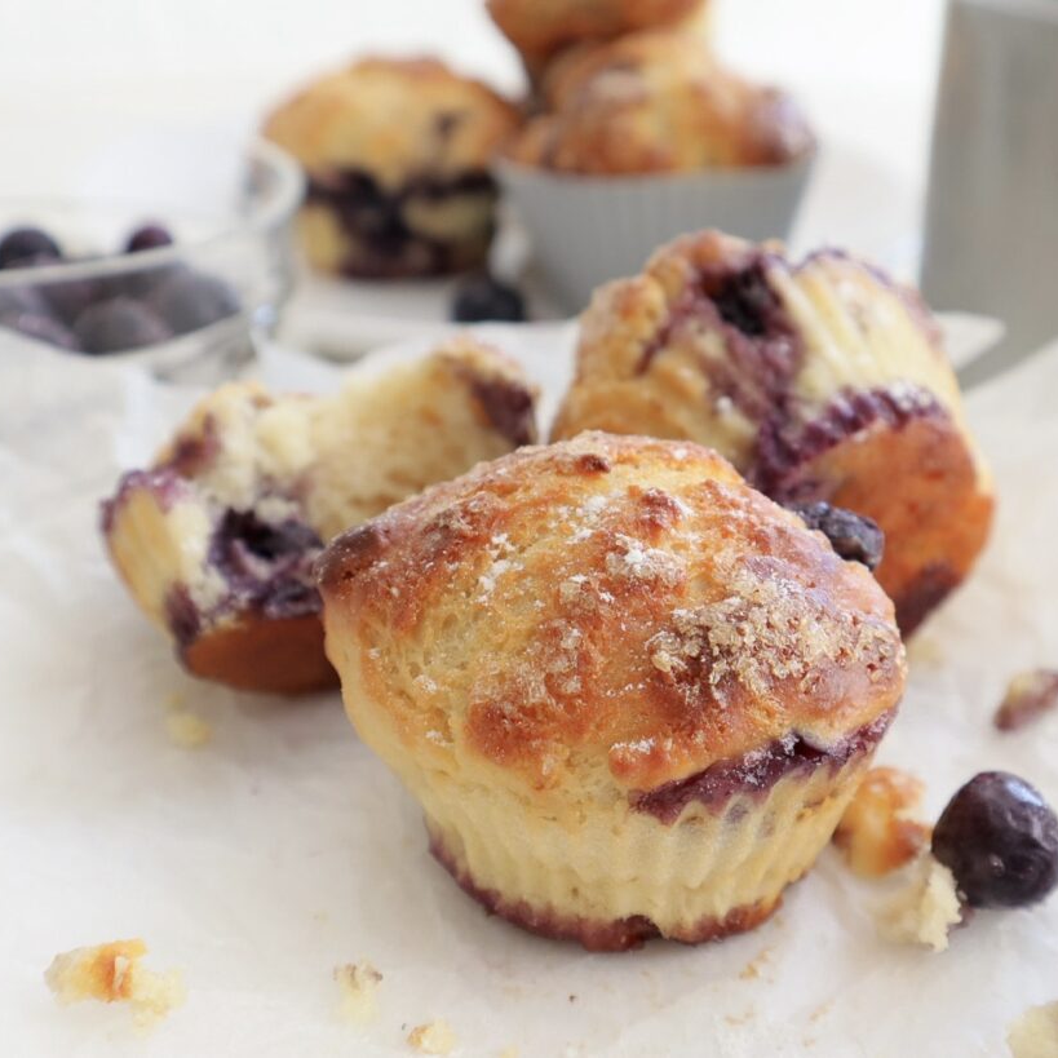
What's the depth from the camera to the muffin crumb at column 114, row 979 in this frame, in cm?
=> 24.5 centimeters
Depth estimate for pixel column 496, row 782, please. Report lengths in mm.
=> 247 millimeters
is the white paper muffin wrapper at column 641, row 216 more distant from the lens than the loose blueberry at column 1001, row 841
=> yes
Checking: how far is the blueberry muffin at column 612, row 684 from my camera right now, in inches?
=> 9.6 inches
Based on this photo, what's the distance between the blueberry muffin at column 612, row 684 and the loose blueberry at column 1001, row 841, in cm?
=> 5.3 centimeters
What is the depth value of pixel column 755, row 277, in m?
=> 0.300 meters
